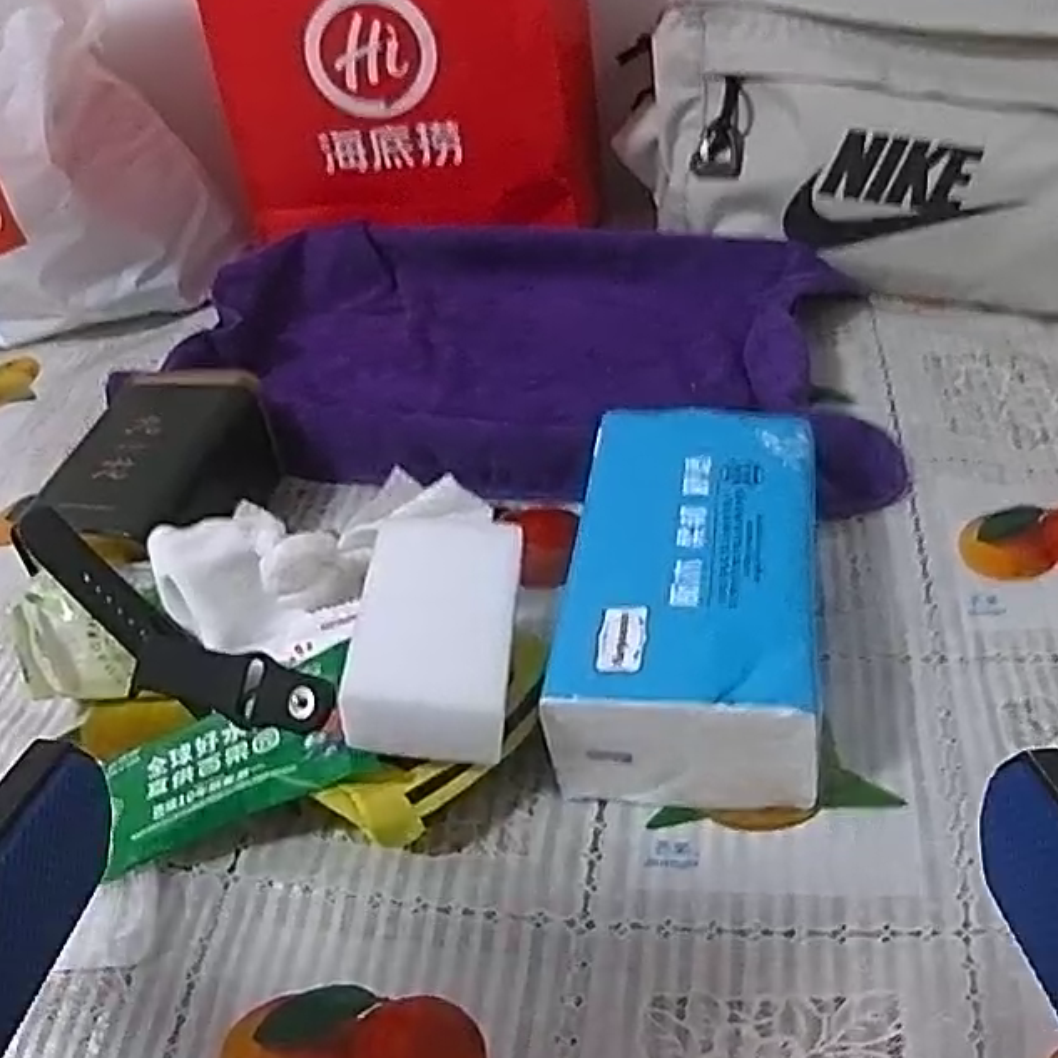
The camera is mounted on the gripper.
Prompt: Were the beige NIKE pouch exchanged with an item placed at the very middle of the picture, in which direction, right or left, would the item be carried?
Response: Right.

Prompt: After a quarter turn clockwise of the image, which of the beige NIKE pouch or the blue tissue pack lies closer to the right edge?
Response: The beige NIKE pouch.

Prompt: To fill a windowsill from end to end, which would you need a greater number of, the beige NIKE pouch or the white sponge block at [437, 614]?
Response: The white sponge block.

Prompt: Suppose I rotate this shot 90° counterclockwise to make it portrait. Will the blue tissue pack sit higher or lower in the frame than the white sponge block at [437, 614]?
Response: Higher.

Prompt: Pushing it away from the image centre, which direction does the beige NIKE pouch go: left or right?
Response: Right.

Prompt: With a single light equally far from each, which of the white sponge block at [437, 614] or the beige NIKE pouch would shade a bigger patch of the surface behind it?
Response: The beige NIKE pouch.

